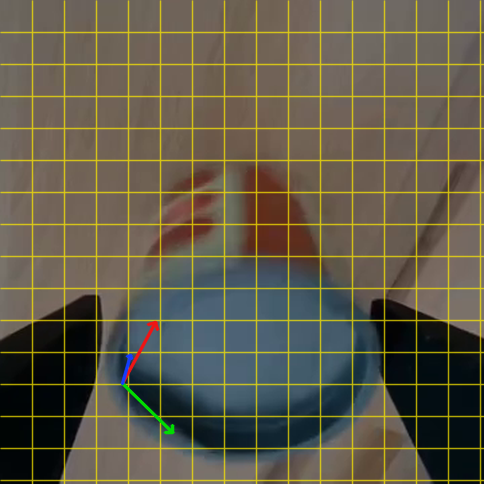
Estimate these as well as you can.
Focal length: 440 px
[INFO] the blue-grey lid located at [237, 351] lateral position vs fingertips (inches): 0.1 to the left
